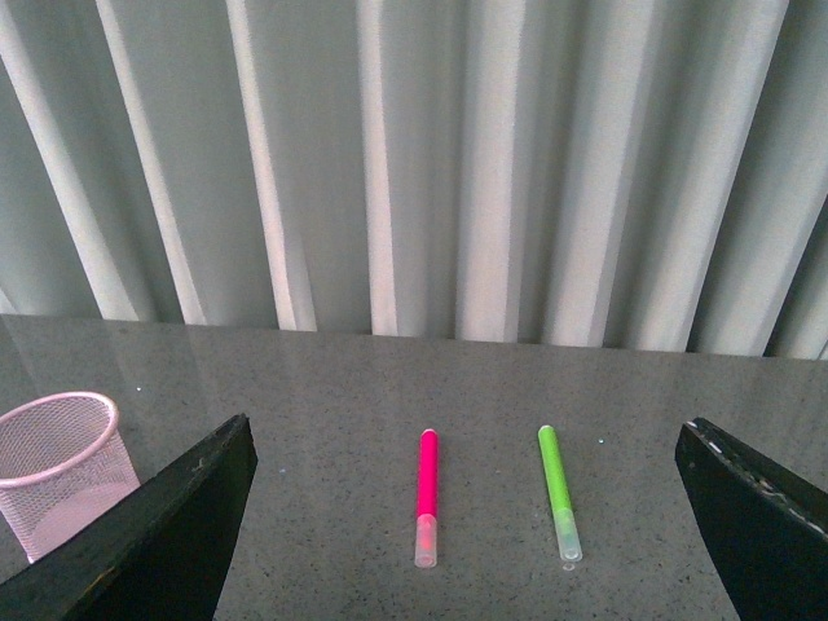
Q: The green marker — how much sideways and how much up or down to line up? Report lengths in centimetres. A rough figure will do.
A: right: 11 centimeters, down: 26 centimeters
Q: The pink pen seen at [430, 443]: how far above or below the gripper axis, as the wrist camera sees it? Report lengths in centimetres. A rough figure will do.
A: down: 26 centimeters
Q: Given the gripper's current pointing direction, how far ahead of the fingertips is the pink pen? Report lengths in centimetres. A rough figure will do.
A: approx. 27 centimeters
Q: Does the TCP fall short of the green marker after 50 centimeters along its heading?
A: no
